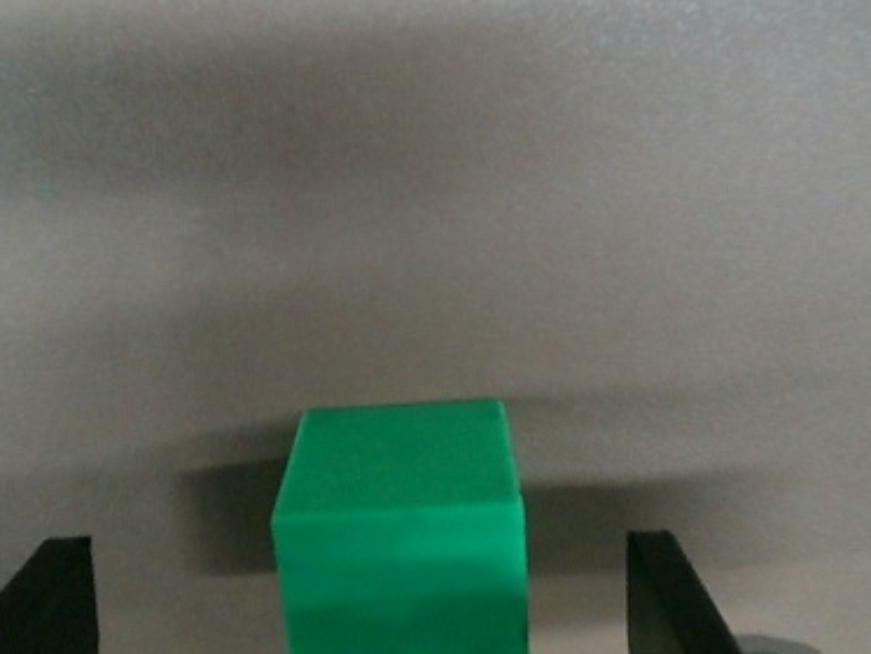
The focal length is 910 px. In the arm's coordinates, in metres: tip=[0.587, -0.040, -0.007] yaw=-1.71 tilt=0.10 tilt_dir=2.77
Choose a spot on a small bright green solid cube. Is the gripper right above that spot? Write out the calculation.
Small bright green solid cube: pixel (398, 526)
Spot straight below the gripper: (362, 549)
Error right in the picture ≈ 0.009 m
Error up in the picture ≈ 0.025 m
Picture right, in the arm's axes = (cos(yaw), sin(yaw)) = (cos(-1.71), sin(-1.71)) = (-0.139, -0.990)
Picture up, in the arm's axes = (-sin(yaw), cos(yaw)) = (0.990, -0.139)
Move = error right × picture right + error up × picture up = 0.009 × (-0.139, -0.990) + 0.025 × (0.990, -0.139) = (0.023, -0.012) m
New position = tip + move = (0.587, -0.040) + (0.023, -0.012) = (0.610, -0.052) m
Distance to move = √(0.023² + (-0.012)²) = 0.026 m
Lined up (within 0.02 m)? 0.026 ≥ 0.02, so no
